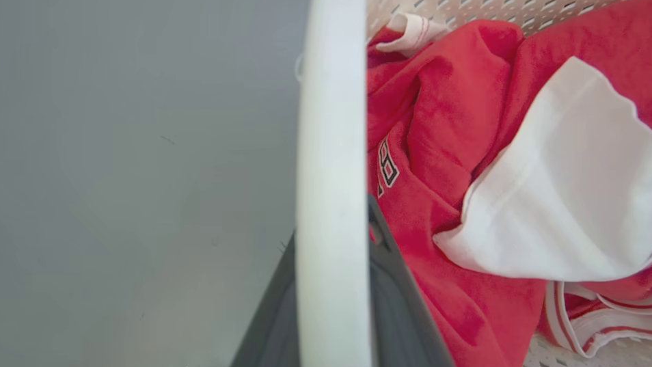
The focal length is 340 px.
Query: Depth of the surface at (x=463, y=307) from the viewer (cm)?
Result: 11.1
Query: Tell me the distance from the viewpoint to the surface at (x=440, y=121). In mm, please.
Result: 113
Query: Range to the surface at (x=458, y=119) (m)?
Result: 0.112
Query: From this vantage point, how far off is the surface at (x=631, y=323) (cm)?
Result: 14.9
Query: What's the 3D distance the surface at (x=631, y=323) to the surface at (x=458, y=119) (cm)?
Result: 13.8
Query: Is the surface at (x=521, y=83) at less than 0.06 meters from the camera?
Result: Nope.
